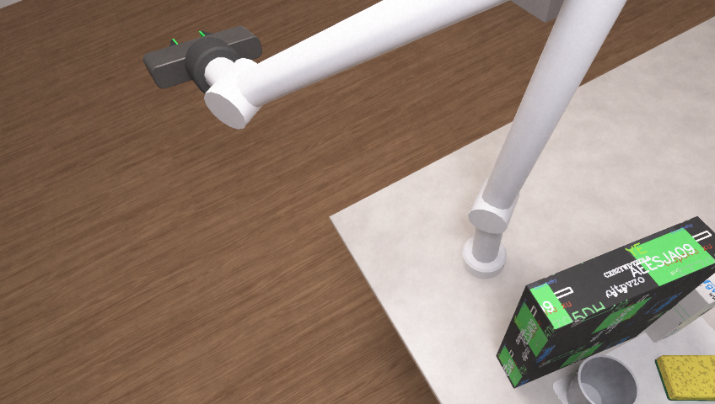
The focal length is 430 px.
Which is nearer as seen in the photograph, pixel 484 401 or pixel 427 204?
pixel 484 401

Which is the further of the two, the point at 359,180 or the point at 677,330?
the point at 359,180

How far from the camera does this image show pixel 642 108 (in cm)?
93.2

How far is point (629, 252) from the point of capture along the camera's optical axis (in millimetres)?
466

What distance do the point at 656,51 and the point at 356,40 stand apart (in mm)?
969

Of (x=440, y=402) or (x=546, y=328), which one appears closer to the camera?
(x=546, y=328)

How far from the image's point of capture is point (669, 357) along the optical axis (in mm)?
629

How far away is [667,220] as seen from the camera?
2.552 feet

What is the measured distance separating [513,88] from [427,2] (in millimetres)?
1914

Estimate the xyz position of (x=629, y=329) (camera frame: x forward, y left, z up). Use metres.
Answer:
(0.593, -0.376, -0.176)

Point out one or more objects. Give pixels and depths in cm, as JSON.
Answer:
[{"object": "box", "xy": [604, 300], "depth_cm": 44.0}]

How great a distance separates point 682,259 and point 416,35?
0.36 m

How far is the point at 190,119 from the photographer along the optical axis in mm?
2326

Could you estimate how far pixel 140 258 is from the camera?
184.8 cm

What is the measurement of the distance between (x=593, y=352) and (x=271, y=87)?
0.59 m

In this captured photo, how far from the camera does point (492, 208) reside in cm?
60.3

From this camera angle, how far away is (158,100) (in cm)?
246.2

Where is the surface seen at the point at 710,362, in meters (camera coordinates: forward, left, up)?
(0.617, -0.508, -0.231)
